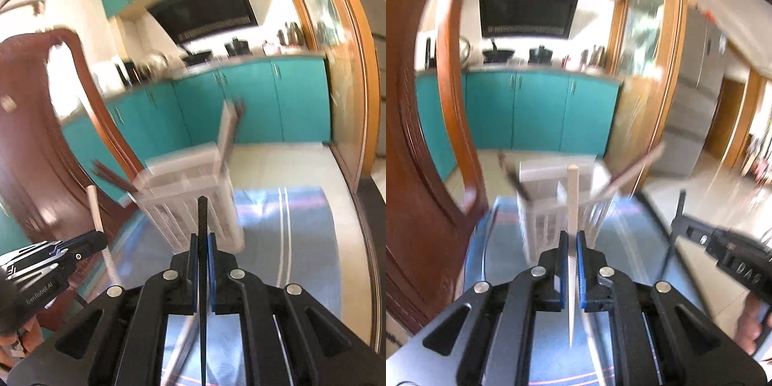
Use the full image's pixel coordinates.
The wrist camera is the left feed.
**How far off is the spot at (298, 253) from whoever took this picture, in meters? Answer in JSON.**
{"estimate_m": 0.240}

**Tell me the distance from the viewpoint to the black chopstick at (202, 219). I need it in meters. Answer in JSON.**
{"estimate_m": 0.124}

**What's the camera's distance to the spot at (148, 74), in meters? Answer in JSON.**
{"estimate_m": 1.264}

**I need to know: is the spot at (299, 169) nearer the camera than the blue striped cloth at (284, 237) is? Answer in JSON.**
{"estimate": false}

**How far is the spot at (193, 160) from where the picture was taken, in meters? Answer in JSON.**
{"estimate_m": 0.287}

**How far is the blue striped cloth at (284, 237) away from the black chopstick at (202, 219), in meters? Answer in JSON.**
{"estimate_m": 0.216}

